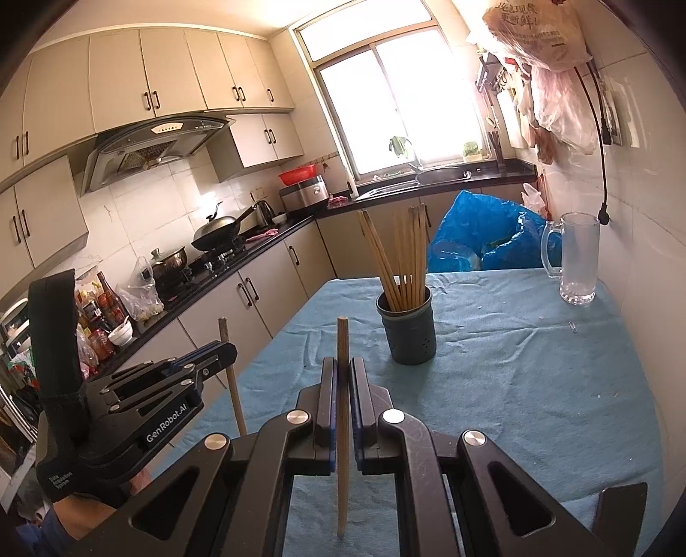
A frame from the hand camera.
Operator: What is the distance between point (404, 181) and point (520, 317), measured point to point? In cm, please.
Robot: about 174.9 centimetres
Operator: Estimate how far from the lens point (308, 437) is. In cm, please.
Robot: about 7.4 centimetres
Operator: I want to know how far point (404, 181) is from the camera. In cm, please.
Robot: about 184.3 centimetres
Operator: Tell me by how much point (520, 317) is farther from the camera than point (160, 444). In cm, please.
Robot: about 27.5 centimetres
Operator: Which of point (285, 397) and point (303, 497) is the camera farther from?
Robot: point (285, 397)
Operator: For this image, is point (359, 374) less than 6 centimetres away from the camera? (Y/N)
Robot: N
